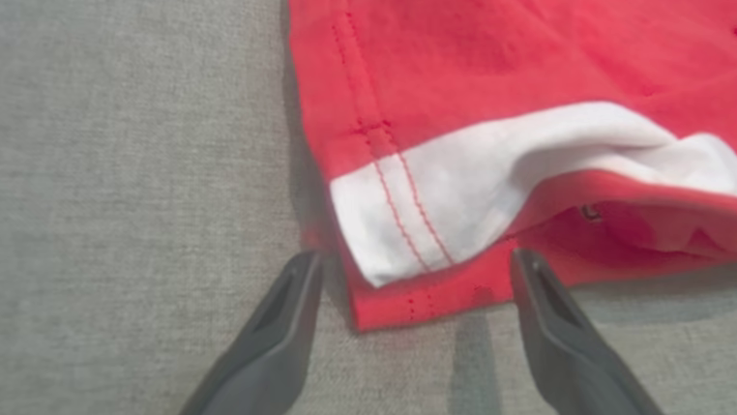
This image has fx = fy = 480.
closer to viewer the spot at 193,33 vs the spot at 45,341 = spot at 45,341
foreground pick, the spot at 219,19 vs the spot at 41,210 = spot at 41,210
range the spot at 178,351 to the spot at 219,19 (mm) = 103
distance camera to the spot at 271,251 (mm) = 116
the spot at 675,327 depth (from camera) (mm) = 133
